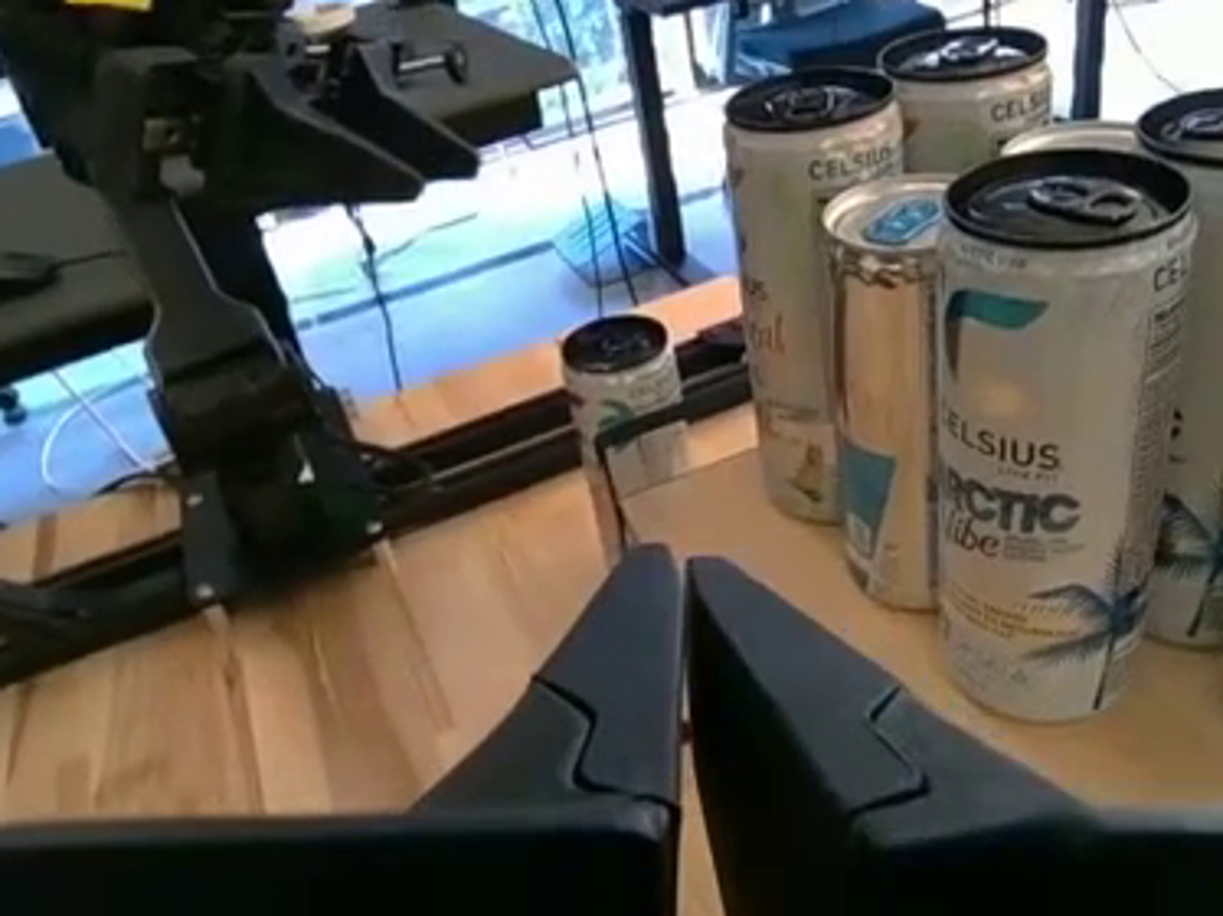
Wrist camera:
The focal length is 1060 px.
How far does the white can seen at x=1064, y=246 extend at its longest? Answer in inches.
6.2 inches
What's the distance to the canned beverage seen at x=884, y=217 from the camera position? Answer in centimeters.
30.5 centimeters
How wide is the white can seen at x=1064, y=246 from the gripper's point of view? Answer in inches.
2.1 inches
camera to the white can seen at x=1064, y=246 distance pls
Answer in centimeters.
22.8 centimeters
